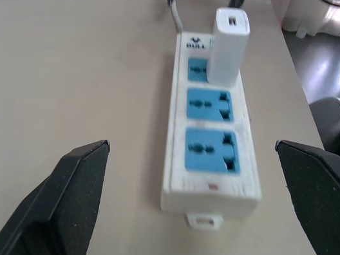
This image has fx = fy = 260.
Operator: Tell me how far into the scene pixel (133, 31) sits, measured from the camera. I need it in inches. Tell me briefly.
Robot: Close to 11.8 inches.
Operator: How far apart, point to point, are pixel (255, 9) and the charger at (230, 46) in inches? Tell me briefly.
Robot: Somewhere around 9.5 inches.
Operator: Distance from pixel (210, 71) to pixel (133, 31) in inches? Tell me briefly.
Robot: The distance is about 6.0 inches.
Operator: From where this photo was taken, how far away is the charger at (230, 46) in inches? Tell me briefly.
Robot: The camera is 6.6 inches from the charger at (230, 46).
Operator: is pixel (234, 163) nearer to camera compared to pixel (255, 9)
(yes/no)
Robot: Yes
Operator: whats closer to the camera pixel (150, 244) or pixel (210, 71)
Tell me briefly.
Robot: The closer one is pixel (150, 244).
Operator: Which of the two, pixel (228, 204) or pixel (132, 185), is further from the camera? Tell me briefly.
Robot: Pixel (132, 185) is further away.
